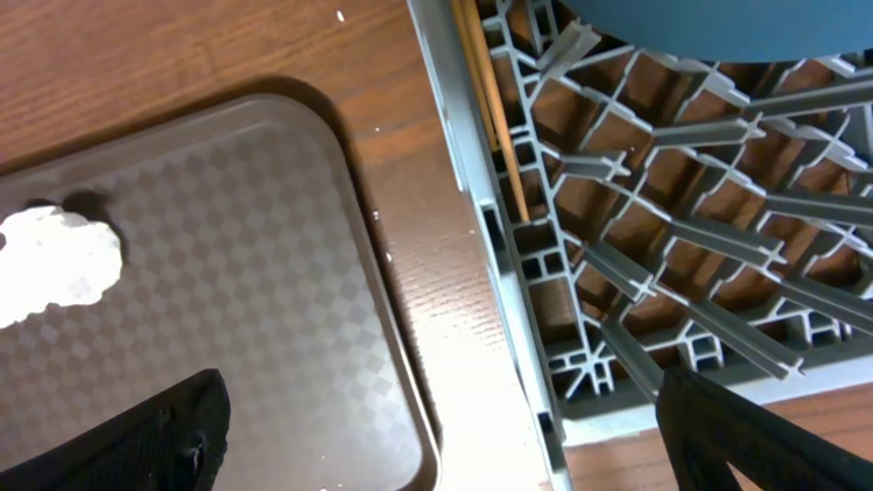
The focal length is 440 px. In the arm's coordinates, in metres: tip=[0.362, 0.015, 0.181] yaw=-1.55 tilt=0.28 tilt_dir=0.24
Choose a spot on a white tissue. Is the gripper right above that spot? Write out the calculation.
White tissue: at (62, 250)
Spot straight below the gripper: (453, 252)
Offset right in the picture ≈ -0.246 m
Offset up in the picture ≈ 0.001 m
Picture right, in the arm's axes = (cos(yaw), sin(yaw)) = (cos(-1.55), sin(-1.55)) = (0.021, -1.000)
Picture up, in the arm's axes = (-sin(yaw), cos(yaw)) = (1.000, 0.021)
Move = offset right · picture right + offset up · picture up = -0.246 · (0.021, -1.000) + 0.001 · (1.000, 0.021) = (-0.004, 0.246) m
Goal = tip + move = (0.362, 0.015) + (-0.004, 0.246) = (0.358, 0.261) m
Distance to move = √((-0.004)² + 0.246²) = 0.246 m
Lined up (within 0.02 m)? 0.246 ≥ 0.02, so no
